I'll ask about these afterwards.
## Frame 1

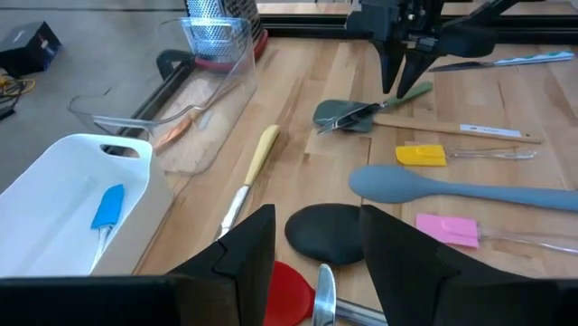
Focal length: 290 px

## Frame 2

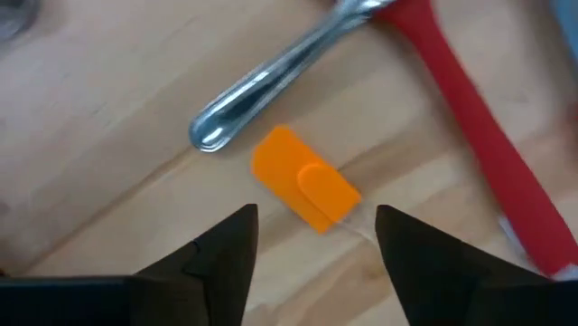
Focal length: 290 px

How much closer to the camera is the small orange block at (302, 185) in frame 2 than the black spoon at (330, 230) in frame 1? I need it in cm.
14.9 cm
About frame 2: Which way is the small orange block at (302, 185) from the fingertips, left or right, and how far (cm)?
Left 0.4 cm
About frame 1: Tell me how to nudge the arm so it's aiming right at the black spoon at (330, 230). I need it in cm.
Right 2.9 cm; down 11.1 cm
